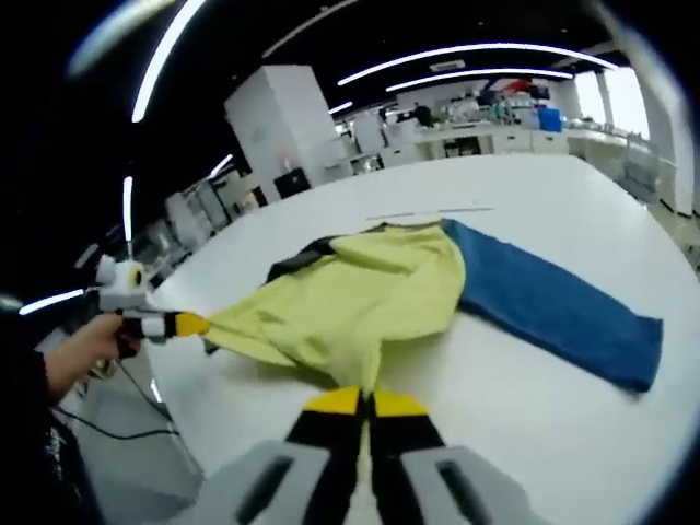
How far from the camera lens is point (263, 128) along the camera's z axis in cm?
236.8

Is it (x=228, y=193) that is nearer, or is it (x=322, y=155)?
(x=322, y=155)

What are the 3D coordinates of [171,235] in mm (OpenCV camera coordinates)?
(-4656, -1121, 4128)

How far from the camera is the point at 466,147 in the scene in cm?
365.9

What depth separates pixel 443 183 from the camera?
584 millimetres

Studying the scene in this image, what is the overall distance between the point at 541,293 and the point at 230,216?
651.8 centimetres

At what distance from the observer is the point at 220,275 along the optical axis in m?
0.651

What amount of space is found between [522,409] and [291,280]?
36.8 centimetres

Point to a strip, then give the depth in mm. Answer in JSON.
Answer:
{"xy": [427, 213], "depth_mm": 457}

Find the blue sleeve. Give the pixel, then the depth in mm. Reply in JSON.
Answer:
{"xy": [547, 306], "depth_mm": 183}

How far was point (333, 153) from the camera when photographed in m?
2.558

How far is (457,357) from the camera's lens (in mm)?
185

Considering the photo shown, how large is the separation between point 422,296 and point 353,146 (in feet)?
8.789

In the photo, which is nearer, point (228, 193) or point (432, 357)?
point (432, 357)

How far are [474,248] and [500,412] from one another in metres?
0.229

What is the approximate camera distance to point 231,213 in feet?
17.260

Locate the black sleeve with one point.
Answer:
(295, 257)

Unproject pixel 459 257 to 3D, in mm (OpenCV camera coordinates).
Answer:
(129, -31, 280)

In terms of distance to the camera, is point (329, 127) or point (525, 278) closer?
point (525, 278)

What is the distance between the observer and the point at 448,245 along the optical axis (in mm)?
307
